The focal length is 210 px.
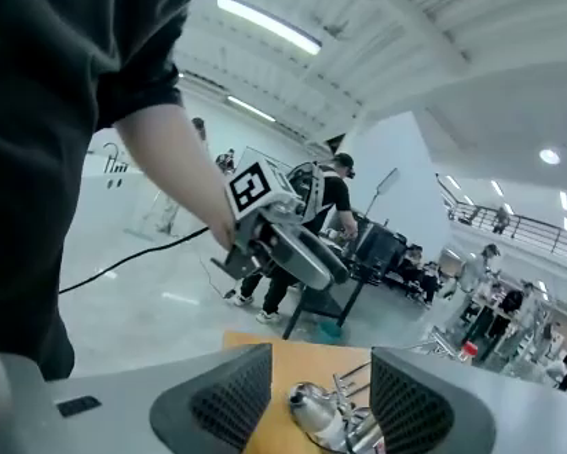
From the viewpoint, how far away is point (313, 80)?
2.506 m

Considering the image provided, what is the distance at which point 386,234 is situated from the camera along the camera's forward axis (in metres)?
3.074

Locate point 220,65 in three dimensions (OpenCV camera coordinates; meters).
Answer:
(-1.221, -2.934, 3.341)

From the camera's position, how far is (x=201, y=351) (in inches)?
43.51

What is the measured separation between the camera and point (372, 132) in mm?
2622

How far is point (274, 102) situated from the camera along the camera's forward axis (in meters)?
3.932

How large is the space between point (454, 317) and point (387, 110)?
3003 mm

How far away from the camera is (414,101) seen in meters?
1.631

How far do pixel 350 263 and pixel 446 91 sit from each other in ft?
5.438

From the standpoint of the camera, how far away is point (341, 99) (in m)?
2.616

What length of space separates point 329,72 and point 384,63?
2.638 ft

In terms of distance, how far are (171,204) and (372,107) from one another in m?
2.705

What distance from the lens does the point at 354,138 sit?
2583 mm

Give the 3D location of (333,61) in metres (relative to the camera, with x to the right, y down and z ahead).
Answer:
(0.497, -1.920, 2.032)

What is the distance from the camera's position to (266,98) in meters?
3.895

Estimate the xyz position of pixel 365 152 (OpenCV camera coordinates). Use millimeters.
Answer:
(1104, -1068, 2682)

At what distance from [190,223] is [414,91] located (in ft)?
9.658
